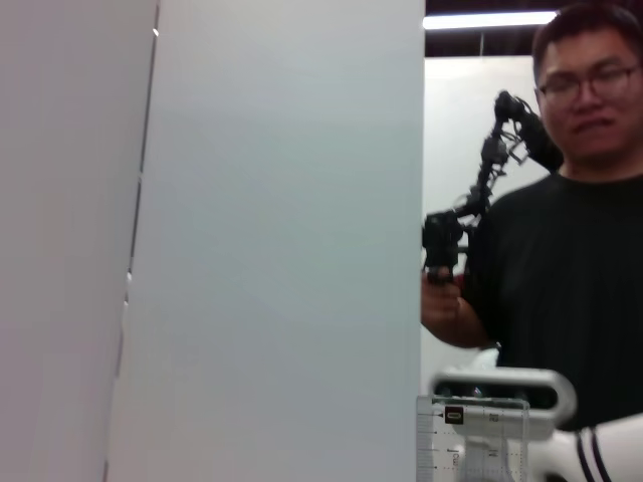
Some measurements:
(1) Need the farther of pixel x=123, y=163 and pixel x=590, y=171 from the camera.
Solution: Pixel x=590, y=171 is the more distant one.
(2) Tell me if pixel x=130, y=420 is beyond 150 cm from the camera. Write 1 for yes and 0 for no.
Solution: 0
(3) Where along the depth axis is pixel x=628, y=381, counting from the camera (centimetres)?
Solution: Close to 84.4 cm.
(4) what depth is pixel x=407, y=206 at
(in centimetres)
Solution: Depth: 83.4 cm.
